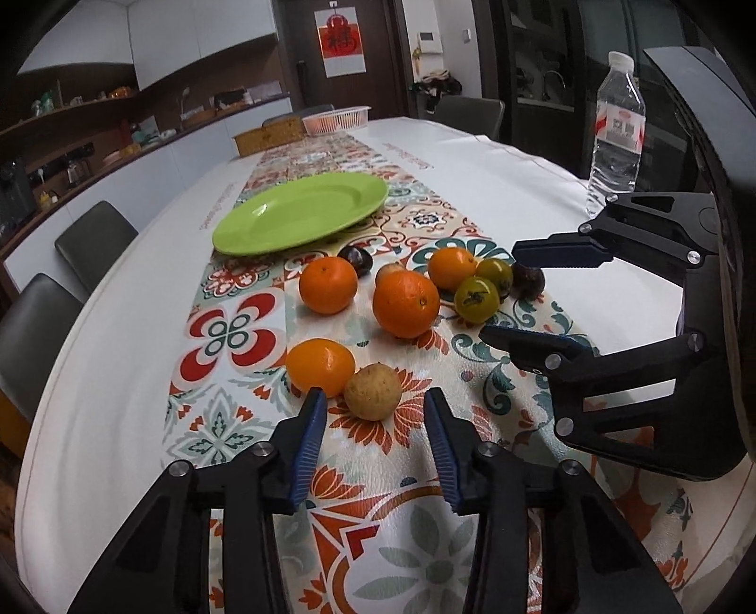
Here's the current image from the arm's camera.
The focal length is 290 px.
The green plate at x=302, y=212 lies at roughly 33.8 cm from the camera.
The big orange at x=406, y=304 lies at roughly 15.8 cm from the camera.
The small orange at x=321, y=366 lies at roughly 14.4 cm from the camera.
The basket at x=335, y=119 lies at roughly 83.7 cm from the camera.
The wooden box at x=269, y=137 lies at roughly 86.6 cm from the camera.
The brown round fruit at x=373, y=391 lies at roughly 13.2 cm from the camera.
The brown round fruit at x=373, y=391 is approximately 2.7 cm in width.
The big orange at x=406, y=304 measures 3.9 cm across.
